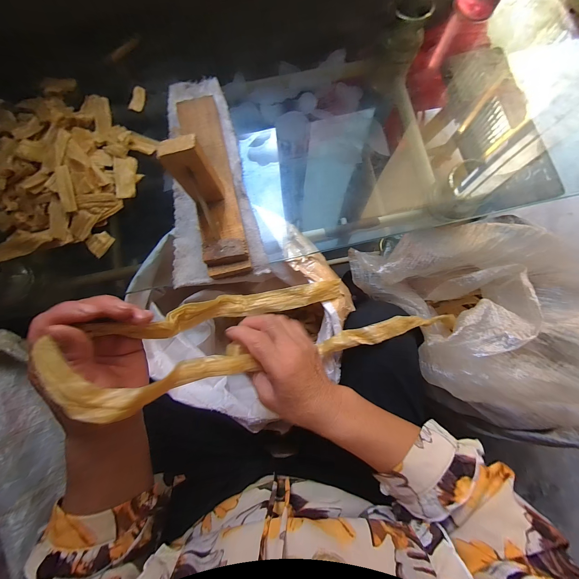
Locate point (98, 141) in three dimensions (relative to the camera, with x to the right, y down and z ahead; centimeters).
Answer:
(-29.8, -23.0, 40.5)

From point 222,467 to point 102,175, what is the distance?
0.54m

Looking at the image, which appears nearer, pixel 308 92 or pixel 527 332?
pixel 527 332

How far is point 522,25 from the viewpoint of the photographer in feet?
3.52

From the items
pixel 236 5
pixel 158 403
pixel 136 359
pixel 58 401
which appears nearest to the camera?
pixel 58 401

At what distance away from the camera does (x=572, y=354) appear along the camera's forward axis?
361mm

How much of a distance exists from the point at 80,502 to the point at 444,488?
13.46 inches

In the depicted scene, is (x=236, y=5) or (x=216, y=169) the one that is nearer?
(x=216, y=169)

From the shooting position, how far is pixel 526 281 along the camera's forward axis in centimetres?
40.5

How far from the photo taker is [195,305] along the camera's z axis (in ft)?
0.96

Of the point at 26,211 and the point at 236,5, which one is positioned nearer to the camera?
the point at 26,211

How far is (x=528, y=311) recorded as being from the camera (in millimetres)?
382

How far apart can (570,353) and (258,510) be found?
1.526 feet

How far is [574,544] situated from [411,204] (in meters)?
1.04

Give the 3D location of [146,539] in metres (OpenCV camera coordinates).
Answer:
(-0.152, 0.267, 0.276)

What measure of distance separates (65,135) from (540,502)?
53.76 inches

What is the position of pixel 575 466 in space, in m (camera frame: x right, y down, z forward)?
(0.817, 0.507, 0.740)

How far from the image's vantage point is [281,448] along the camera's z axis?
0.56 m

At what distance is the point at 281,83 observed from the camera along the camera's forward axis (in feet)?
1.38

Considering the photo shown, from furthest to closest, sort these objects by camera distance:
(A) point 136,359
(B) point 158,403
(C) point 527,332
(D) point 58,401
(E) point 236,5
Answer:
(E) point 236,5 → (B) point 158,403 → (C) point 527,332 → (A) point 136,359 → (D) point 58,401

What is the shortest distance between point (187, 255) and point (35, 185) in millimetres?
236

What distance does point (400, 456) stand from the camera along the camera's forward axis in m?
0.26

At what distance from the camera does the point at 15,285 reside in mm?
418
